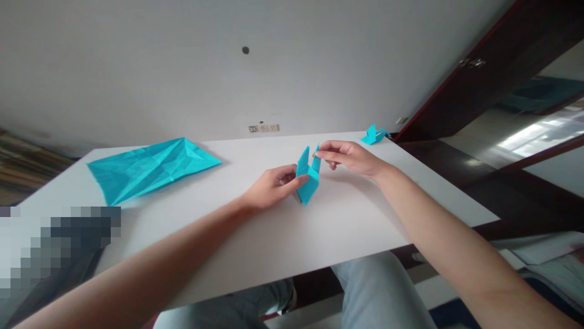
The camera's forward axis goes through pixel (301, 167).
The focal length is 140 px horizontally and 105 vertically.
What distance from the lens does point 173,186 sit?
0.994 feet

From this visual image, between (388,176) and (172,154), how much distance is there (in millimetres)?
521

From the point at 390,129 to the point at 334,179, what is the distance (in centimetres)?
172.8

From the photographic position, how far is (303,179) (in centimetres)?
25.4

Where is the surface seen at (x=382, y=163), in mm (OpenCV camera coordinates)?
(144, -9, 250)

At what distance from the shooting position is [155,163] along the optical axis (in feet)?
1.163

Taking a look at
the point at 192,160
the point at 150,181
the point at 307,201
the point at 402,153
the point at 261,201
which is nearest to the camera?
the point at 261,201

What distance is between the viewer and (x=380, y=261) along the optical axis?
0.391 m

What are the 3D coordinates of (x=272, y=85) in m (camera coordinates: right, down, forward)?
(-0.222, -0.845, 1.107)

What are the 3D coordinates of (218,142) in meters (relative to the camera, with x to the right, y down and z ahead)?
(-0.257, -0.101, 0.443)

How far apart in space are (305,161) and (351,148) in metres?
0.091

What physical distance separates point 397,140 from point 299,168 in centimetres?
199.5

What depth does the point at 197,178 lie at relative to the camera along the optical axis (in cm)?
32.5

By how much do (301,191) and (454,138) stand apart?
2660 mm

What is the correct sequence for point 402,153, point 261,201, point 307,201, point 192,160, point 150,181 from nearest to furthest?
point 261,201 < point 307,201 < point 150,181 < point 192,160 < point 402,153

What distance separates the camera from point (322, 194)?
1.004ft

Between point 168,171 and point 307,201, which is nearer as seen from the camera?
point 307,201

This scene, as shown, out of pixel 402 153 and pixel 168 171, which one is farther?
pixel 402 153

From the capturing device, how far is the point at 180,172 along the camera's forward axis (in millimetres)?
332

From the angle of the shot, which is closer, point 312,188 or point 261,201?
point 261,201

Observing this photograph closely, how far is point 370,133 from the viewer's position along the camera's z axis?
0.453 m

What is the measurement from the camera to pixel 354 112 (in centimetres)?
146.3

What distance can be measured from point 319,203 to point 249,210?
13.7 cm
